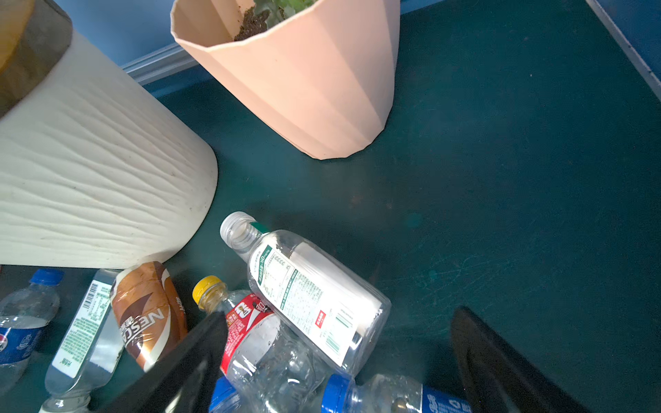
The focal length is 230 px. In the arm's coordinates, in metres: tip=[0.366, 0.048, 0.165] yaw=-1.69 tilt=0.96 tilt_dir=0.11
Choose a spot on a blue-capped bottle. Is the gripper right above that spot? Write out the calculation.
Blue-capped bottle: pixel (391, 393)
Spot straight below the gripper: (369, 315)
Error right in the picture ≈ 0.010 m
Error up in the picture ≈ -0.046 m
Picture right, in the arm's axes = (cos(yaw), sin(yaw)) = (cos(-1.69), sin(-1.69)) = (-0.119, -0.993)
Picture up, in the arm's axes = (-sin(yaw), cos(yaw)) = (0.993, -0.119)
Move = error right × picture right + error up × picture up = 0.010 × (-0.119, -0.993) + (-0.046) × (0.993, -0.119) = (-0.047, -0.004) m
New position = tip + move = (0.366, 0.048) + (-0.047, -0.004) = (0.319, 0.044) m
Length of the move = √((-0.047)² + (-0.004)²) = 0.047 m
Lined up (within 0.02 m)? 0.047 ≥ 0.02, so no
